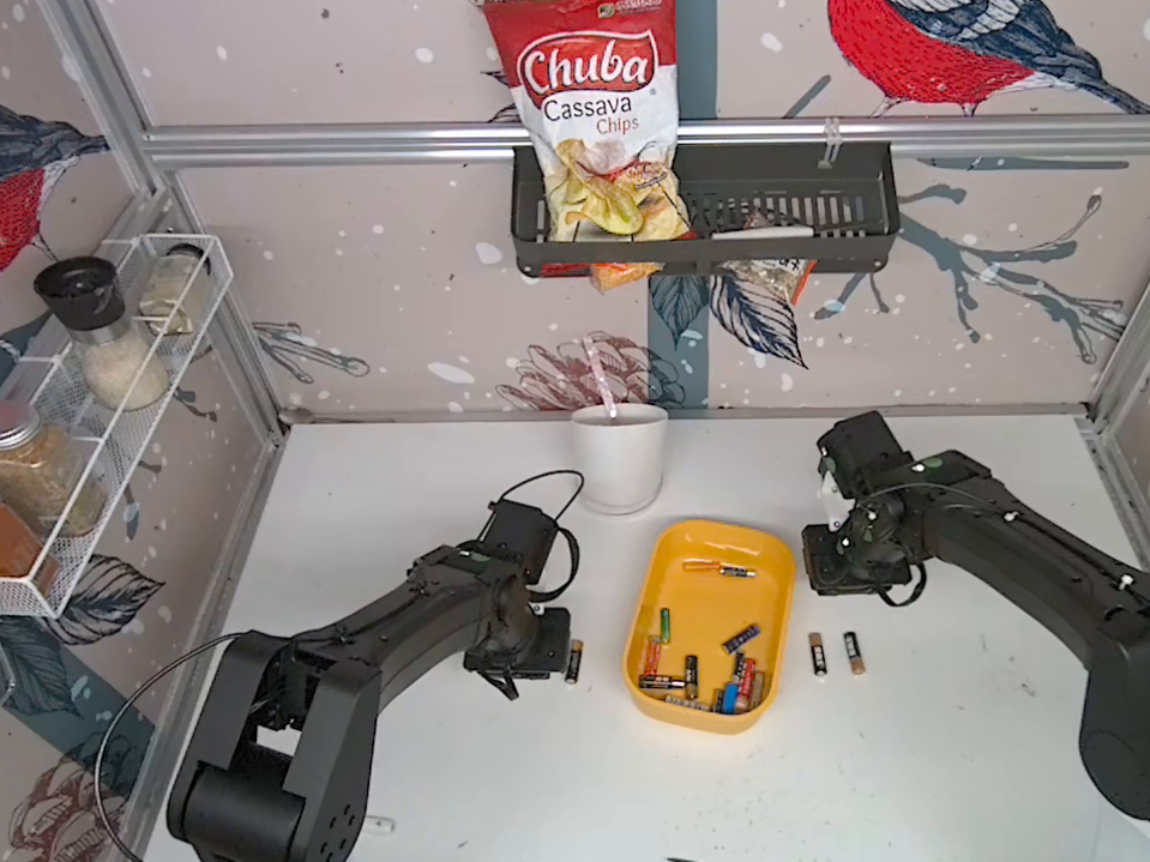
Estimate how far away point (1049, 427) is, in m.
1.22
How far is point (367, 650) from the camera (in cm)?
54.5
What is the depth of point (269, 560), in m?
1.10
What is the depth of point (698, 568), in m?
1.06
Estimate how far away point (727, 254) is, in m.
0.91
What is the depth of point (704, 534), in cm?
102.3
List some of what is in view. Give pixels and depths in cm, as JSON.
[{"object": "red cassava chips bag", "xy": [602, 136], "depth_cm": 86.0}, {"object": "white cup", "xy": [616, 452], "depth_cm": 104.1}, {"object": "pink straw", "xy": [594, 357], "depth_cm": 109.4}]
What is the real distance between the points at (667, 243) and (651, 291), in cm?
26.0
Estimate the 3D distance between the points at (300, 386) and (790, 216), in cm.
71.7
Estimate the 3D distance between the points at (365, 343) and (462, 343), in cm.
13.4
